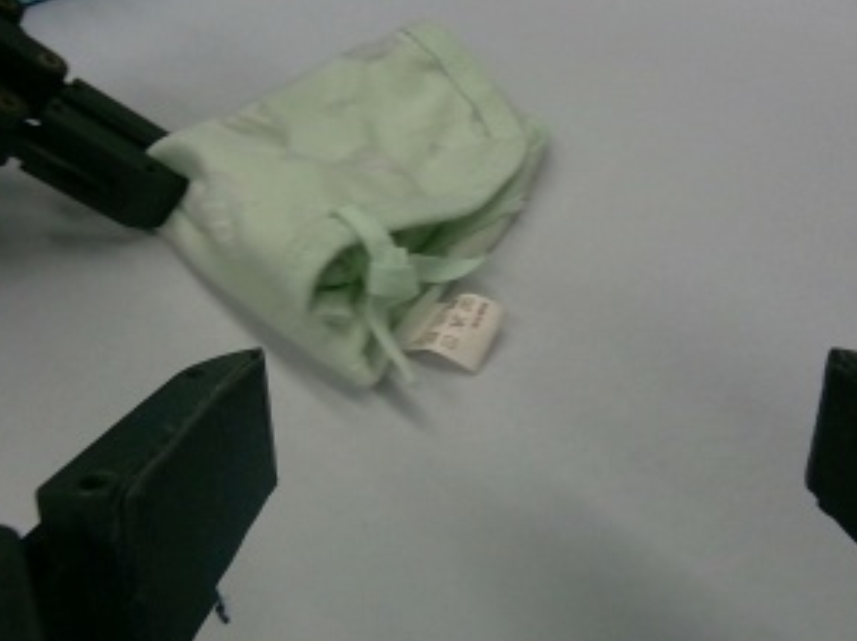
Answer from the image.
1. Measure the width of the small white tag from the image. Roughly is fine.
about 20 millimetres
2. What's the range from the camera to the small white tag? Roughly is fine.
about 174 millimetres
3. The drawstring or the garment at (362,179), farther from camera?
the garment
